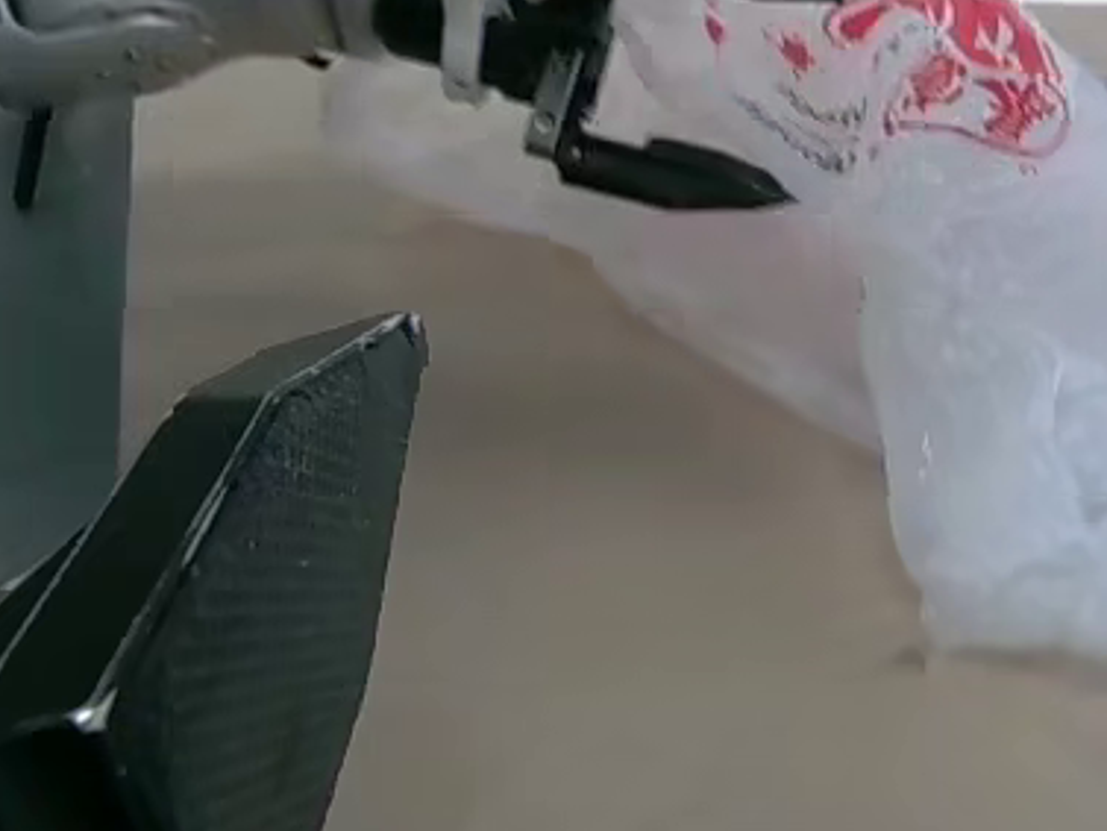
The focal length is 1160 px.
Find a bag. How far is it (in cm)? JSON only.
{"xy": [1008, 283], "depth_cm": 32.0}
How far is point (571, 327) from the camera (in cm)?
39.3
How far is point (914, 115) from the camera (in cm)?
33.9
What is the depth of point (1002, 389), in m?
0.306
